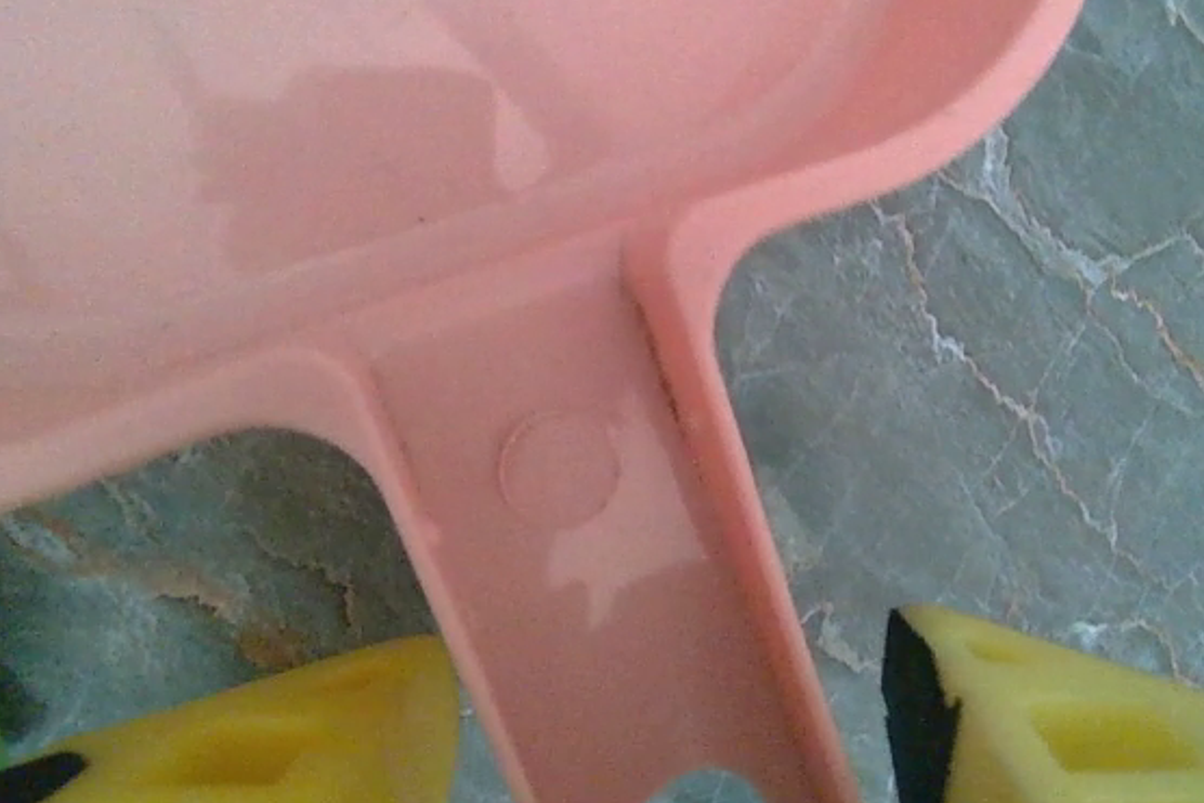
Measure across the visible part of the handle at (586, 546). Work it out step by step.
Real size ≈ 4.8 cm
Edges: (493, 269), (666, 784)
Size in pixels = √((666 - 493)² + (784 - 269)²) = 543 px
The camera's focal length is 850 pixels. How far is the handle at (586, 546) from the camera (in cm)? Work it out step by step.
Distance = focal length · real size / size in pixels = 850 · 4.8 / 543 = 7.5 cm
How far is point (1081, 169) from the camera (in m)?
0.12
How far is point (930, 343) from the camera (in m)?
0.11
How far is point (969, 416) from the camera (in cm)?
11.7
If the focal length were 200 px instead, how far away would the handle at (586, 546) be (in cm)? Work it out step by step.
Distance = focal length · real size / size in pixels = 200 · 4.8 / 543 = 1.8 cm
